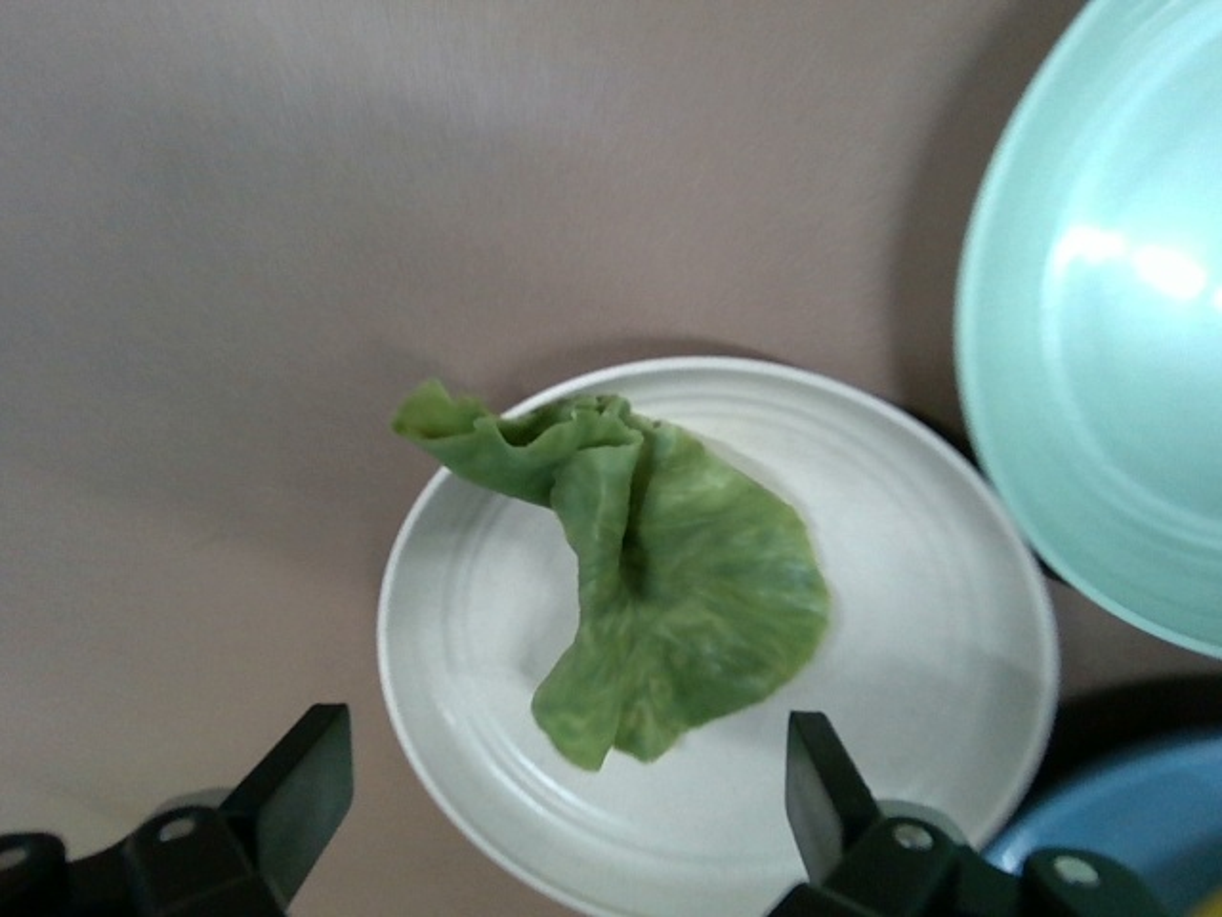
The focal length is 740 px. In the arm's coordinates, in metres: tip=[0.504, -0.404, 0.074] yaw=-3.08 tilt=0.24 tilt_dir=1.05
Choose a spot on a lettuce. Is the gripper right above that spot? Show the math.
Lettuce: at (669, 574)
Where the gripper would land: (605, 630)
Offset right in the picture ≈ 0.018 m
Offset up in the picture ≈ 0.013 m
Picture right, in the arm's axes = (cos(yaw), sin(yaw)) = (cos(-3.08), sin(-3.08)) = (-0.998, -0.062)
Picture up, in the arm's axes = (-sin(yaw), cos(yaw)) = (0.062, -0.998)
Move = offset right · picture right + offset up · picture up = 0.018 · (-0.998, -0.062) + 0.013 · (0.062, -0.998) = (-0.017, -0.014) m
New position = tip + move = (0.504, -0.404) + (-0.017, -0.014) = (0.487, -0.418) m
Length of the move = √((-0.017)² + (-0.014)²) = 0.022 m
Lined up (within 0.02 m)? 0.022 ≥ 0.02, so no
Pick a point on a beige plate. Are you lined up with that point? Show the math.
Beige plate: at (919, 631)
Where the gripper would land: (605, 630)
Offset right in the picture ≈ 0.092 m
Offset up in the picture ≈ -0.006 m
Picture right, in the arm's axes = (cos(yaw), sin(yaw)) = (cos(-3.08), sin(-3.08)) = (-0.998, -0.062)
Picture up, in the arm's axes = (-sin(yaw), cos(yaw)) = (0.062, -0.998)
Move = offset right · picture right + offset up · picture up = 0.092 · (-0.998, -0.062) + (-0.006) · (0.062, -0.998) = (-0.092, 0.000) m
New position = tip + move = (0.504, -0.404) + (-0.092, 0.000) = (0.412, -0.404) m
Length of the move = √((-0.092)² + 0.000²) = 0.092 m
Lined up (within 0.02 m)? 0.092 ≥ 0.02, so no
